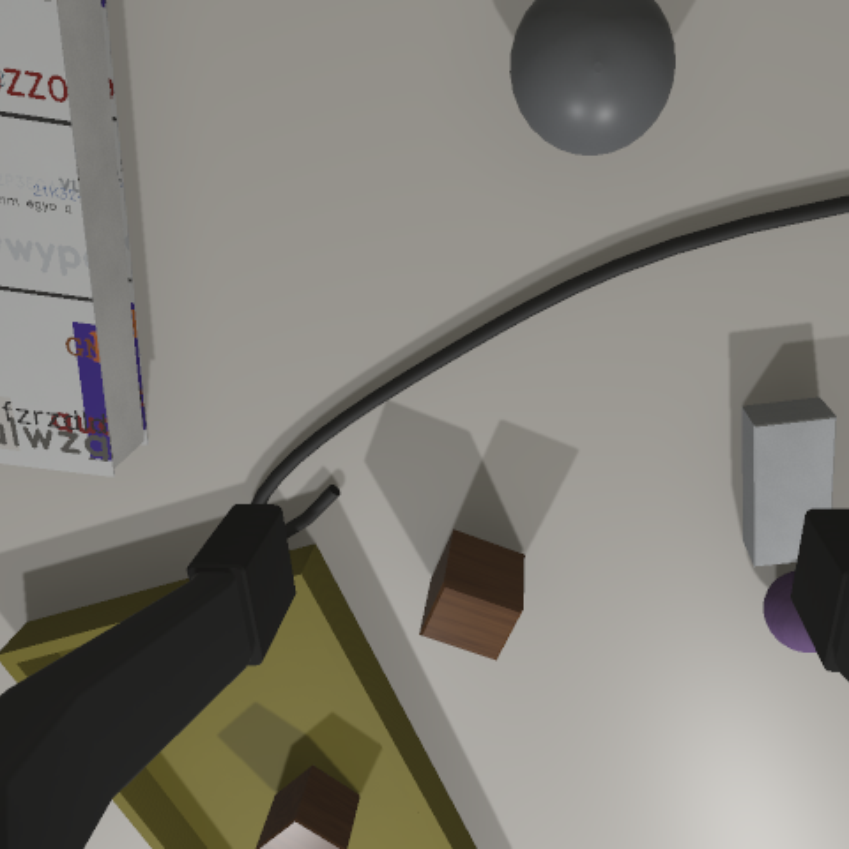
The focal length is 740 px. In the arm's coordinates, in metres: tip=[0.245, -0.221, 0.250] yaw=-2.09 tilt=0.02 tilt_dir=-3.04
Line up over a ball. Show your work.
Ball: pixel (591, 71)
Where the gripper would land: (539, 307)
Error right in the picture ≈ 0.016 m
Error up in the picture ≈ 0.090 m
Picture right, in the arm's axes = (cos(yaw), sin(yaw)) = (cos(-2.09), sin(-2.09)) = (-0.496, -0.868)
Picture up, in the arm's axes = (-sin(yaw), cos(yaw)) = (0.868, -0.496)
Move = error right * picture right + error up * picture up = 0.016 * (-0.496, -0.868) + 0.090 * (0.868, -0.496) = (0.070, -0.059) m
Target = tip + move = (0.245, -0.221) + (0.070, -0.059) = (0.315, -0.280) m
Length of the move = sqrt(0.070^2 + (-0.059)^2) = 0.092 m
Lined up already (within 0.02 m)? 0.092 >= 0.02, so no
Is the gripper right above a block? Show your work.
Block: pixel (474, 595)
Where the gripper would land: (539, 307)
Error right in the picture ≈ -0.029 m
Error up in the picture ≈ -0.123 m
Picture right, in the arm's axes = (cos(yaw), sin(yaw)) = (cos(-2.09), sin(-2.09)) = (-0.496, -0.868)
Picture up, in the arm's axes = (-sin(yaw), cos(yaw)) = (0.868, -0.496)
Move = error right * picture right + error up * picture up = -0.029 * (-0.496, -0.868) + (-0.123) * (0.868, -0.496) = (-0.092, 0.086) m
Target = tip + move = (0.245, -0.221) + (-0.092, 0.086) = (0.153, -0.135) m
Length of the move = sqrt((-0.092)^2 + 0.086^2) = 0.126 m
Lined up (within 0.02 m)? 0.126 >= 0.02, so no
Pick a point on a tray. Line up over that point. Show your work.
Tray: pixel (273, 729)
Where the gripper would land: (539, 307)
Error right in the picture ≈ -0.154 m
Error up in the picture ≈ -0.251 m
Picture right, in the arm's axes = (cos(yaw), sin(yaw)) = (cos(-2.09), sin(-2.09)) = (-0.496, -0.868)
Picture up, in the arm's axes = (-sin(yaw), cos(yaw)) = (0.868, -0.496)
Move = error right * picture right + error up * picture up = -0.154 * (-0.496, -0.868) + (-0.251) * (0.868, -0.496) = (-0.141, 0.258) m
Target = tip + move = (0.245, -0.221) + (-0.141, 0.258) = (0.104, 0.037) m
Length of the move = sqrt((-0.141)^2 + 0.258^2) = 0.294 m
Lined up already (within 0.02 m)? 0.294 >= 0.02, so no
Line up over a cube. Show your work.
Cube: pixel (310, 814)
Where the gripper would land: (539, 307)
Error right in the picture ≈ -0.128 m
Error up in the picture ≈ -0.285 m
Picture right, in the arm's axes = (cos(yaw), sin(yaw)) = (cos(-2.09), sin(-2.09)) = (-0.496, -0.868)
Picture up, in the arm's axes = (-sin(yaw), cos(yaw)) = (0.868, -0.496)
Move = error right * picture right + error up * picture up = -0.128 * (-0.496, -0.868) + (-0.285) * (0.868, -0.496) = (-0.184, 0.252) m
Target = tip + move = (0.245, -0.221) + (-0.184, 0.252) = (0.061, 0.031) m
Length of the move = sqrt((-0.184)^2 + 0.252^2) = 0.312 m
Lined up already (within 0.02 m)? 0.312 >= 0.02, so no
